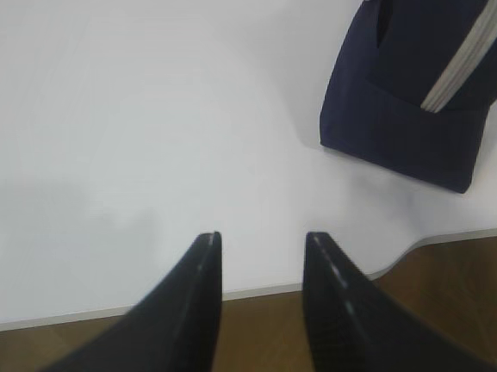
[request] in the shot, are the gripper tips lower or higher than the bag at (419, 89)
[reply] lower
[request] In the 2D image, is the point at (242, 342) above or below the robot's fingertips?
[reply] below
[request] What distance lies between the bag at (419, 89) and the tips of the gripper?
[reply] 22.1 cm
